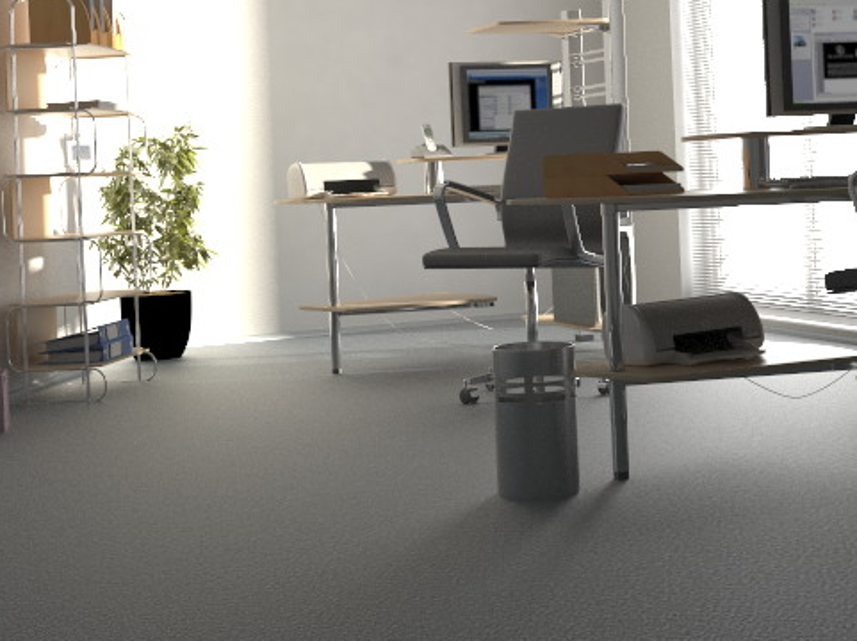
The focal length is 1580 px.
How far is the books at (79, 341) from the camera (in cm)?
635.1
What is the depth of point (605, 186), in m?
4.235
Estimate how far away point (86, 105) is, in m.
6.437
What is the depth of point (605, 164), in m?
4.235
